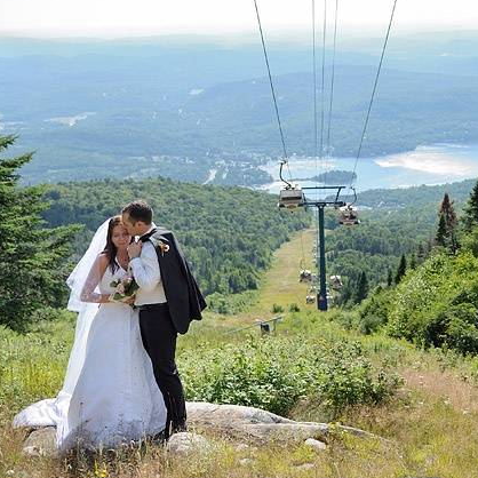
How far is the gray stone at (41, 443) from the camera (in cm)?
655.5
